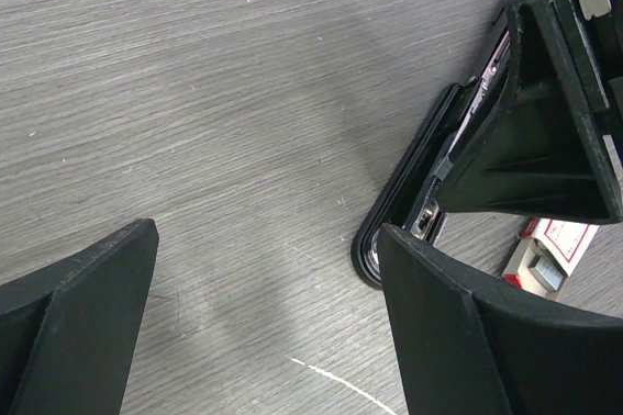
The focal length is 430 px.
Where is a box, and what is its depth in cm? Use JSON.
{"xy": [551, 249], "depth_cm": 27.3}
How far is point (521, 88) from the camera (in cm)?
15.9
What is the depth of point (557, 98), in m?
0.160
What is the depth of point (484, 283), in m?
0.090
